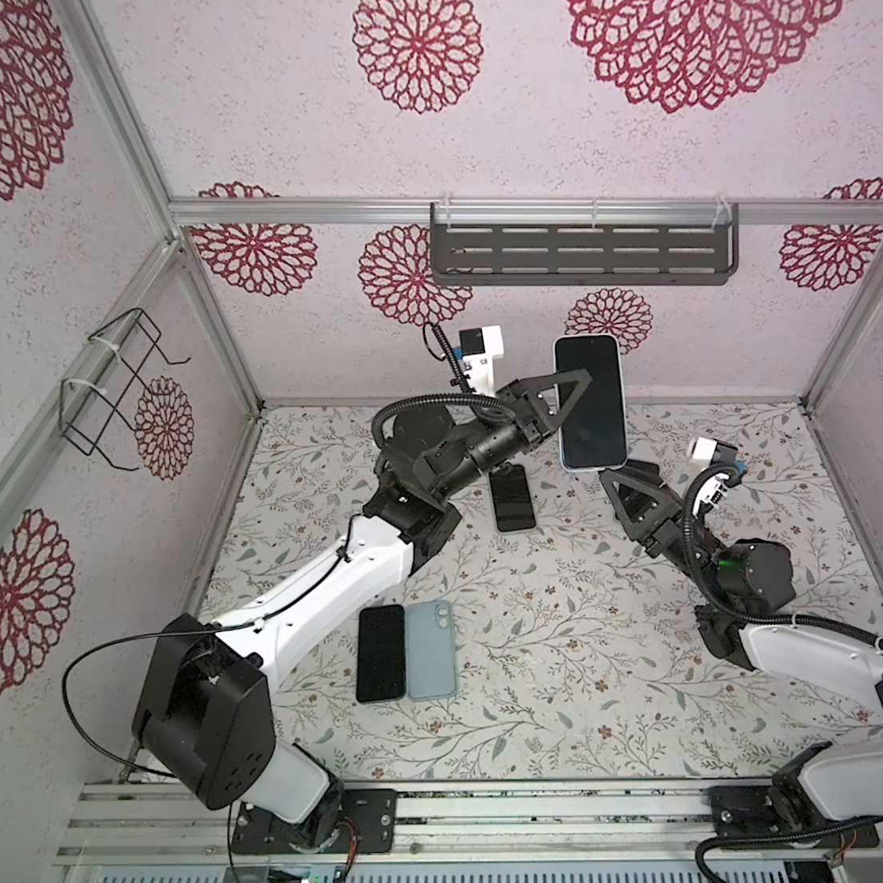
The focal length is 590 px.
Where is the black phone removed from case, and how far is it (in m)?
(381, 630), 0.910 m
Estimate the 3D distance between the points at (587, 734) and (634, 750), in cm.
6.7
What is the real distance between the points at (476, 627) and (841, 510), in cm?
69.2
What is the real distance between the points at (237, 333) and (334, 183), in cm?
38.4
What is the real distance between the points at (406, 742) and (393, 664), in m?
0.114
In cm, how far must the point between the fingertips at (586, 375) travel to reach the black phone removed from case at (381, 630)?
52.3
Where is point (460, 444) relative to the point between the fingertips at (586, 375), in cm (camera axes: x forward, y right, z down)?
-8.4, -13.1, 7.7
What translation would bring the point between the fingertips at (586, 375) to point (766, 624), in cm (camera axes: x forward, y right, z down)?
-3.9, 18.1, 26.2
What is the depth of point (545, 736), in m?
0.827
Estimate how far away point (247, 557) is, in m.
1.006
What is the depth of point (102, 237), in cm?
80.8
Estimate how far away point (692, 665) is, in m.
0.892
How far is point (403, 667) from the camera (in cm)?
88.3
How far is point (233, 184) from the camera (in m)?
0.924
